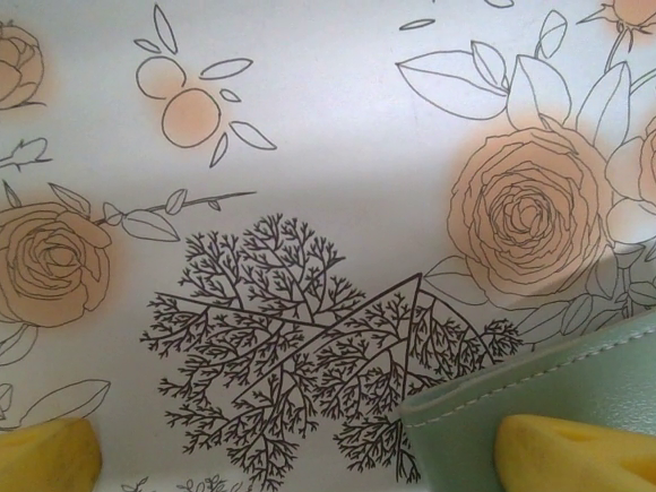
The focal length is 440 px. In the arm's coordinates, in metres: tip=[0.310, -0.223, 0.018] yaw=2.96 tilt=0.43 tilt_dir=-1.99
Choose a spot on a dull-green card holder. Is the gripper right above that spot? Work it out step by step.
Dull-green card holder: pixel (598, 378)
Spot straight below the gripper: (308, 424)
Gap right in the image ≈ 0.060 m
Gap up in the image ≈ 0.012 m
Image right, in the arm's axes = (cos(yaw), sin(yaw)) = (cos(2.96), sin(2.96)) = (-0.984, 0.181)
Image up, in the arm's axes = (-sin(yaw), cos(yaw)) = (-0.181, -0.984)
Move = gap right × image right + gap up × image up = 0.060 × (-0.984, 0.181) + 0.012 × (-0.181, -0.984) = (-0.061, -0.001) m
New position = tip + move = (0.310, -0.223) + (-0.061, -0.001) = (0.249, -0.224) m
Distance to move = √((-0.061)² + (-0.001)²) = 0.061 m
Lined up (within 0.02 m)? 0.061 ≥ 0.02, so no
